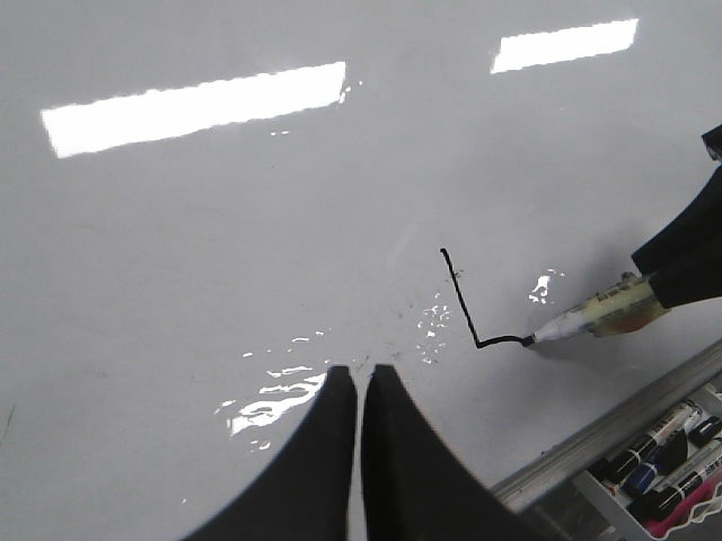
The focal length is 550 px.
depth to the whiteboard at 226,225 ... 27.0cm
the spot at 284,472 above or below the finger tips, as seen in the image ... below
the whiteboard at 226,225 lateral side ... left
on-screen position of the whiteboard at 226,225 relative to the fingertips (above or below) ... above
